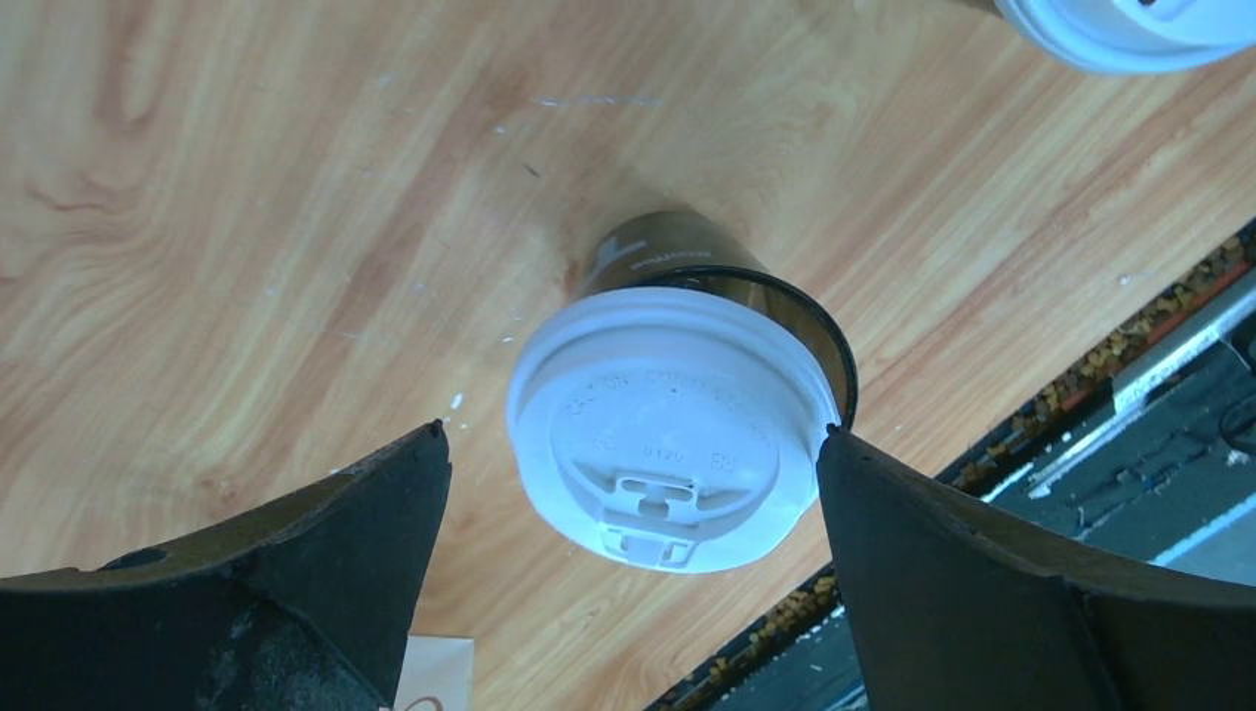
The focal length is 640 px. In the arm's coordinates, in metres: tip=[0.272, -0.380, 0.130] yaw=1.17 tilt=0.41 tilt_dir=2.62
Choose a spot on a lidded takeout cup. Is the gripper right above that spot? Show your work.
Lidded takeout cup: pixel (667, 445)
Spot straight below the gripper: (631, 415)
Gap right in the image ≈ 0.009 m
Gap up in the image ≈ -0.010 m
Image right, in the arm's axes = (cos(yaw), sin(yaw)) = (cos(1.17), sin(1.17)) = (0.390, 0.921)
Image up, in the arm's axes = (-sin(yaw), cos(yaw)) = (-0.921, 0.390)
Move = gap right * image right + gap up * image up = 0.009 * (0.390, 0.921) + (-0.010) * (-0.921, 0.390) = (0.013, 0.004) m
New position = tip + move = (0.272, -0.380) + (0.013, 0.004) = (0.285, -0.376) m
Length of the move = sqrt(0.013^2 + 0.004^2) = 0.014 m
Lined up (within 0.02 m)? 0.014 < 0.02, so yes
